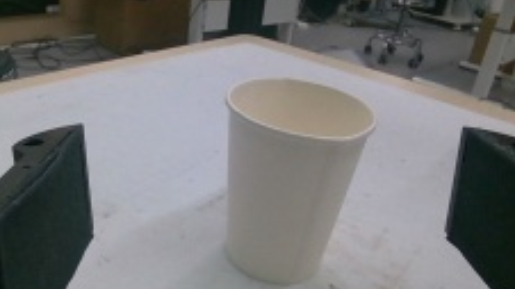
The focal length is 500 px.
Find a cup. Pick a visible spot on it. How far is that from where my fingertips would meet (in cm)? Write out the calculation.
Where the fingertips would meet: pixel (267, 182), depth ≈ 11.4 cm
Cup: pixel (297, 160), depth ≈ 21.5 cm
Forward = object depth − fingertip depth = 21.5 − 11.4 = 10.1 cm
Right of the fingertips ≈ 2.1 cm
Down from the fingertips ≈ -0.3 cm
Total distance = √(forward² + right² + down²) = √(10.1² + 2.1² + (-0.3)²) = 10.3 cm
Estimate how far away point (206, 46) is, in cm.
67.7
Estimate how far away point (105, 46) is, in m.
2.752
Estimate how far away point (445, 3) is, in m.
4.551
